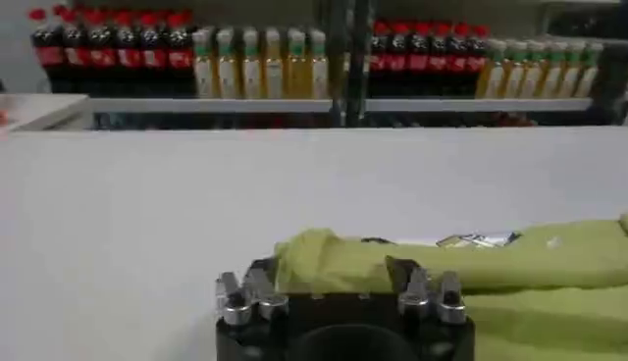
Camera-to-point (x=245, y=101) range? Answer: approximately 101.4 cm
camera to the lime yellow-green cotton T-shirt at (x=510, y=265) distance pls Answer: approximately 24.8 cm
